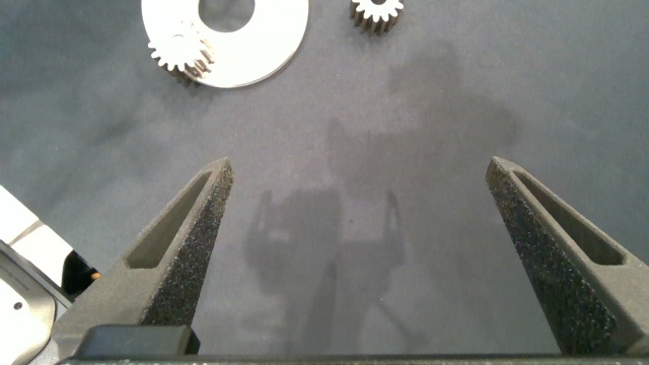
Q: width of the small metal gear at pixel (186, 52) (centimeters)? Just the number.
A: 3.8
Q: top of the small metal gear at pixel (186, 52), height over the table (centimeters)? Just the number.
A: 3.9
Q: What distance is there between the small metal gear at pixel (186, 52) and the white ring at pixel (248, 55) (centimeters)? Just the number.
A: 5.1
